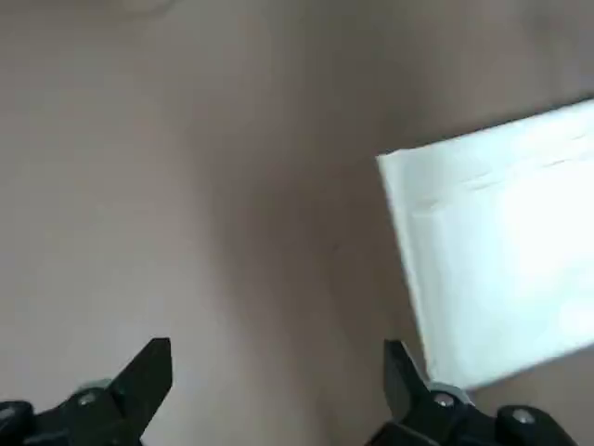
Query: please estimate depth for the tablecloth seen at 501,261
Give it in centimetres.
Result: Looks like 38 centimetres.
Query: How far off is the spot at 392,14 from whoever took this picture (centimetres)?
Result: Looks like 37 centimetres.
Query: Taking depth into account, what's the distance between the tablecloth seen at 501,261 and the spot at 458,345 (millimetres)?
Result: Somewhere around 101 millimetres.
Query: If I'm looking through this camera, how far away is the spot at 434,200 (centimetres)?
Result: Maybe 37 centimetres.
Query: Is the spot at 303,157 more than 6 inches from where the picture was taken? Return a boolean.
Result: true
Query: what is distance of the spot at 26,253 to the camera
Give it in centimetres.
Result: The camera is 33 centimetres from the spot at 26,253.
